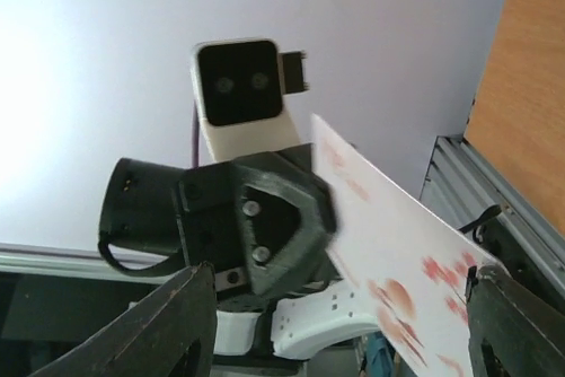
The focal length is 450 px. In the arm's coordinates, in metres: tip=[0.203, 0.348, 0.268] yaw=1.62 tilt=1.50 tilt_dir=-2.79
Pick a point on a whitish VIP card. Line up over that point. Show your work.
Whitish VIP card: pixel (405, 260)
Going straight down, the gripper lands at: (457, 303)
Gap right in the image ≈ -0.011 m
Gap up in the image ≈ 0.017 m
Image right, in the arm's axes = (cos(yaw), sin(yaw)) = (cos(1.62), sin(1.62)) = (-0.049, 0.999)
Image up, in the arm's axes = (-sin(yaw), cos(yaw)) = (-0.999, -0.049)
Move = gap right × image right + gap up × image up = -0.011 × (-0.049, 0.999) + 0.017 × (-0.999, -0.049) = (-0.016, -0.012) m
Goal = tip + move = (0.203, 0.348) + (-0.016, -0.012) = (0.187, 0.336) m
Length of the move = √((-0.016)² + (-0.012)²) = 0.02000 m
Already lined up (within 0.02 m)? 0.02000 ≥ 0.02, so no
